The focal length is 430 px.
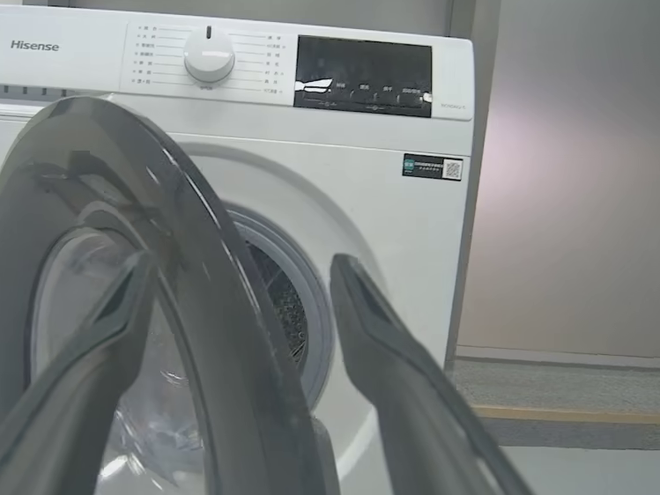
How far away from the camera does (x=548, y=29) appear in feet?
4.164

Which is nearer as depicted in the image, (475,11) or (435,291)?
(435,291)

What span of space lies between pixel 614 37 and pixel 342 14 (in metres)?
0.782

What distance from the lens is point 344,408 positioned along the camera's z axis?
548 millimetres

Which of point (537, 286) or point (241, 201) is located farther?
point (537, 286)

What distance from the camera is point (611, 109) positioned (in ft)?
4.437

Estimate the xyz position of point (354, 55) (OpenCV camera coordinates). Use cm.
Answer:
(2.8, -21.7, 48.5)

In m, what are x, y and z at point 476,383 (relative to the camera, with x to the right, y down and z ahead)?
(0.416, 0.393, 1.364)

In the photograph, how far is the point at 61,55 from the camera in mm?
421

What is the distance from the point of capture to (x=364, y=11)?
45.78 inches

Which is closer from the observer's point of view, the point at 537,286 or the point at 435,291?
the point at 435,291

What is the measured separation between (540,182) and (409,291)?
41.26 inches

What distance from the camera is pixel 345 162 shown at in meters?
0.488

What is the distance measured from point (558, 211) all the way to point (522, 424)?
62.9cm

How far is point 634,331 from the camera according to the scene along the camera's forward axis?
156.0cm

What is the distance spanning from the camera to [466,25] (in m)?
1.157

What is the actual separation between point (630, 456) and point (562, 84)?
41.34 inches

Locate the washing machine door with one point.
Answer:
[224,335]
